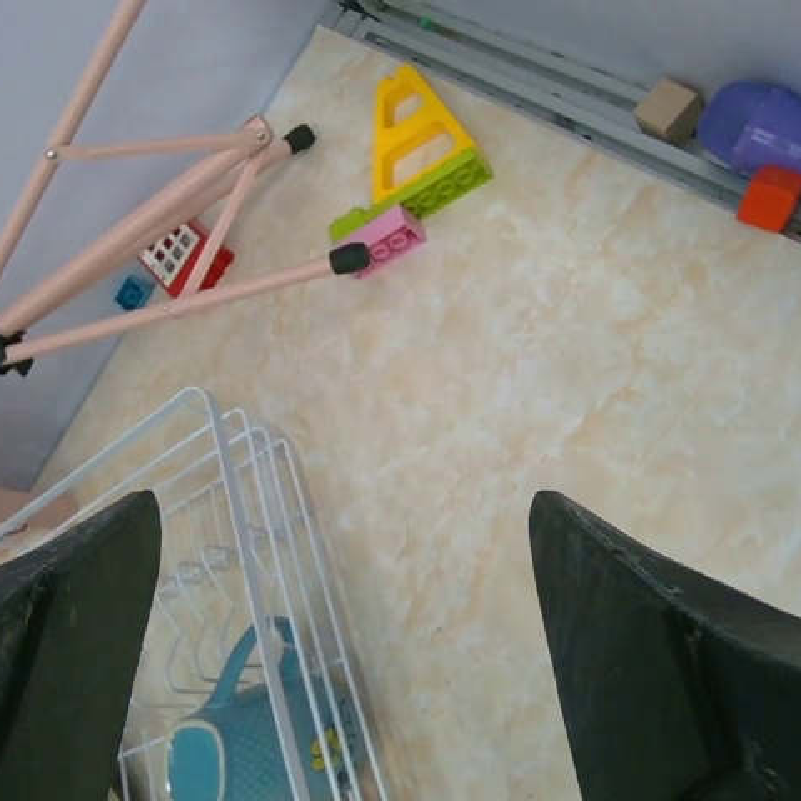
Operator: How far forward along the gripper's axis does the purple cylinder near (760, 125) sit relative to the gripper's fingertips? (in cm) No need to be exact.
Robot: 30cm
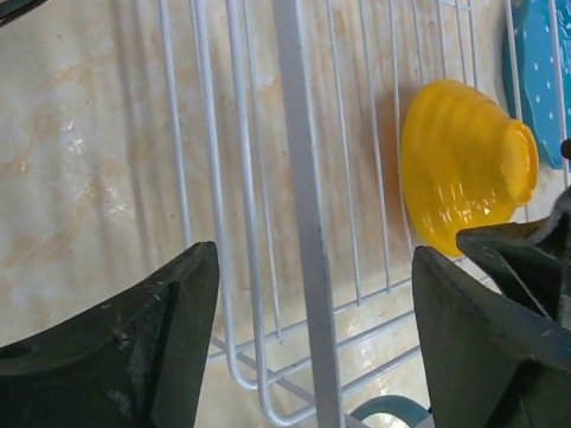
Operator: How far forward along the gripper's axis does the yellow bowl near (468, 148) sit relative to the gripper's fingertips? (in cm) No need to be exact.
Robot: 14cm
